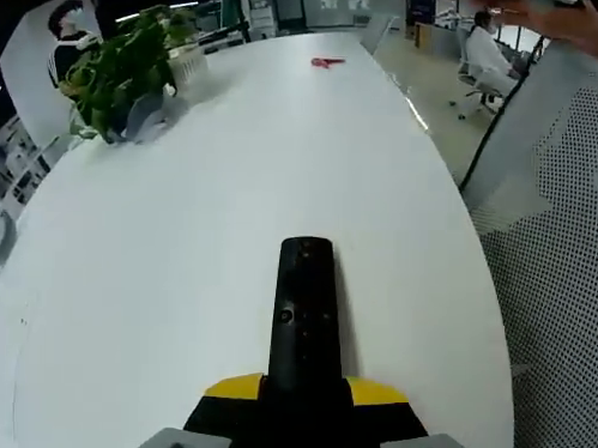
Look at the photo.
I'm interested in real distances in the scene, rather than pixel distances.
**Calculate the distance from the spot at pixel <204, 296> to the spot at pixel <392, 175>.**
Around 21.0 centimeters.

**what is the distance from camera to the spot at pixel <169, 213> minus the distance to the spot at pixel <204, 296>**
The gap is 7.2 centimeters.

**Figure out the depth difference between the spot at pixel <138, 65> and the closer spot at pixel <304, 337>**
Approximately 27.1 centimeters.

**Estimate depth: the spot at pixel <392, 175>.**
Somewhere near 24.5 centimeters.

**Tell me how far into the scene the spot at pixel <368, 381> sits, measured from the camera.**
It's roughly 9.0 centimeters from the lens.

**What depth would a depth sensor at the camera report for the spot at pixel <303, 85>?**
45.6 centimeters, roughly.

